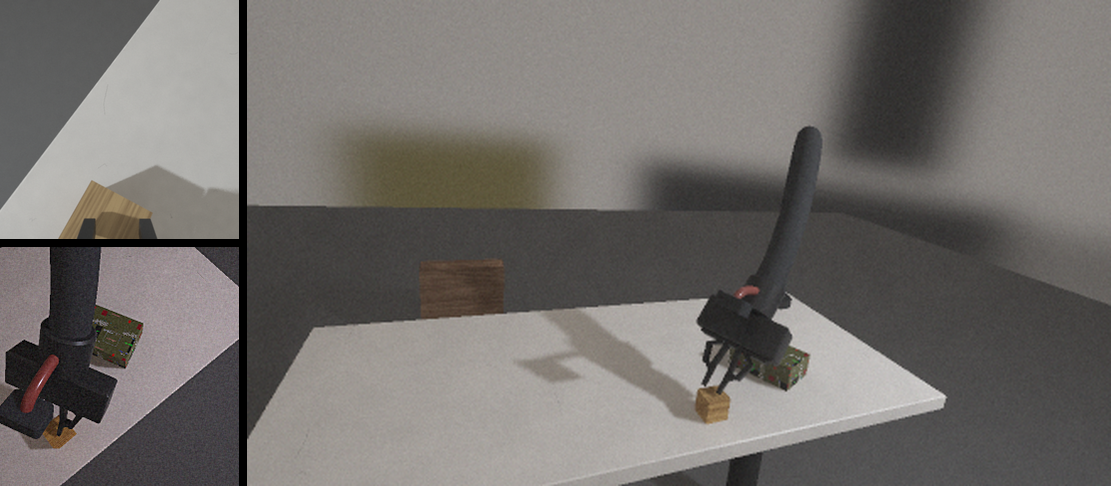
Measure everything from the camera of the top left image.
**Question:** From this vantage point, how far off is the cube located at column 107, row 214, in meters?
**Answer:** approx. 0.132 m

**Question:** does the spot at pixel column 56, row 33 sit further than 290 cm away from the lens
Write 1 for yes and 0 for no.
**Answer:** 0

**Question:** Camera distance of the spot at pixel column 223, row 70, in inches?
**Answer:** approx. 9.4 in

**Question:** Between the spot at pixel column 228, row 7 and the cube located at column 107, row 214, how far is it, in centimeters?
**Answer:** approx. 28.2 cm

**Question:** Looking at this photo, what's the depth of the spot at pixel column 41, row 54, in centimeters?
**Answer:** approx. 119.7 cm

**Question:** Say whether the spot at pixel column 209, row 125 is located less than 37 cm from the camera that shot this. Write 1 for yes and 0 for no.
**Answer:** 1

